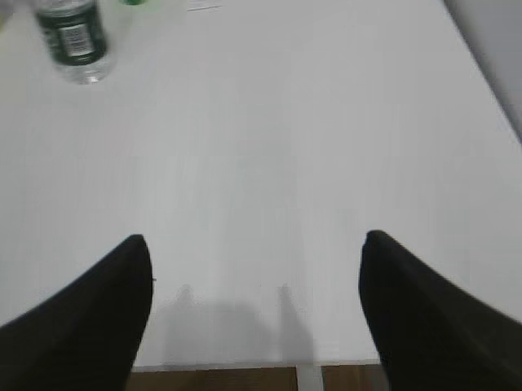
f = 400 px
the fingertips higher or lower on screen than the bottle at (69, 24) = lower
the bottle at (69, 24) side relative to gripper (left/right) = left
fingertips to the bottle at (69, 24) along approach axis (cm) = 31.7
